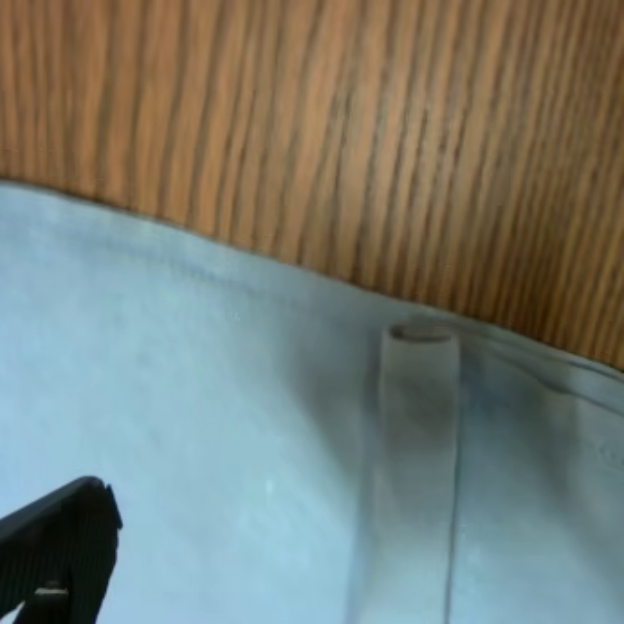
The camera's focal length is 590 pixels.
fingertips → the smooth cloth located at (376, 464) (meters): 0.06
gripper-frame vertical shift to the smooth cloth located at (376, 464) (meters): down 0.03
